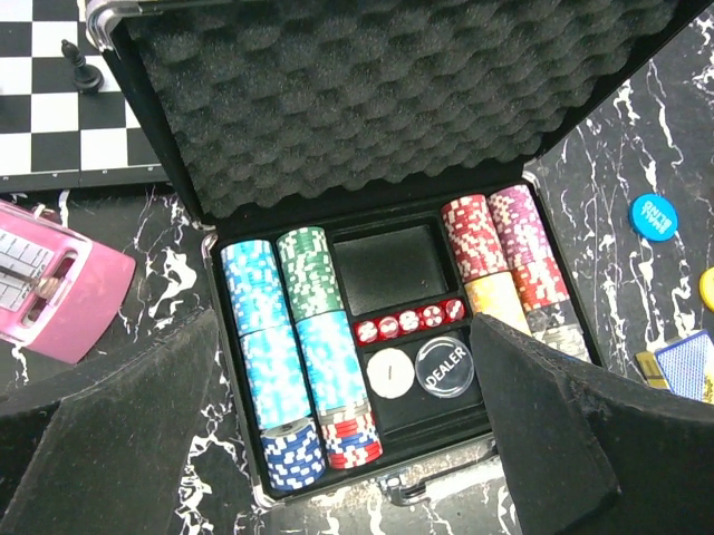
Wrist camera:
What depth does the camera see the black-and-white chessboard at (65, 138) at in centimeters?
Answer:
35.3
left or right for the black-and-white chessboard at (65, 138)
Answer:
left
